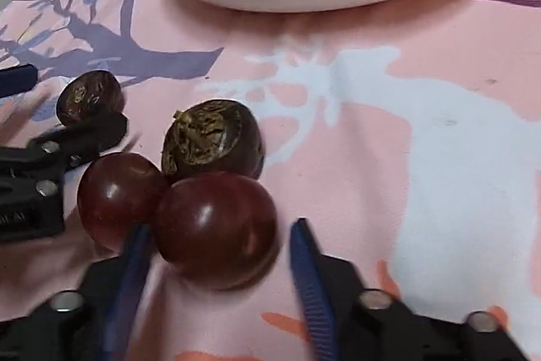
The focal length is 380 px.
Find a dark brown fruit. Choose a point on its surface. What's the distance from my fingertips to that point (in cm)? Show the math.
Where the fingertips would meet: at (225, 237), depth ≈ 12.9 cm
Dark brown fruit: at (215, 224), depth ≈ 10.9 cm
Ahead = object depth - fingertip depth = 10.9 - 12.9 = -2.0 cm
Right of the fingertips ≈ -0.3 cm
Down from the fingertips ≈ -1.0 cm
Distance = √(ahead² + right² + down²) = √((-2.0)² + (-0.3)² + (-1.0)²) = 2.3 cm
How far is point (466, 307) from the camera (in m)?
0.090
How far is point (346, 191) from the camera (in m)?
0.133
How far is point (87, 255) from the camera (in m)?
0.152
